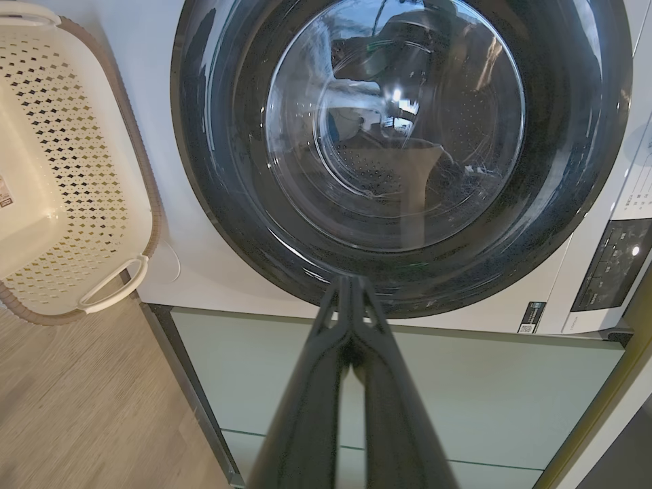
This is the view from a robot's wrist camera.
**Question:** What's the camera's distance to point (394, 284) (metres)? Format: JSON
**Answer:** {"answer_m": 0.455}

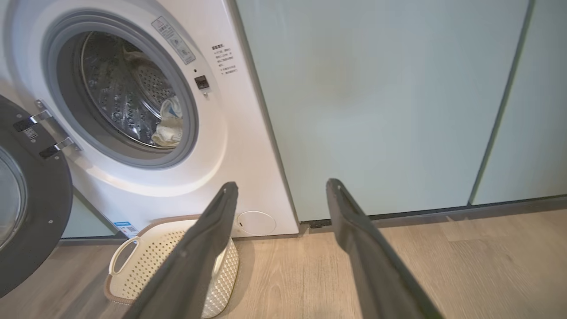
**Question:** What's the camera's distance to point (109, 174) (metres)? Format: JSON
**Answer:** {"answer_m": 0.561}

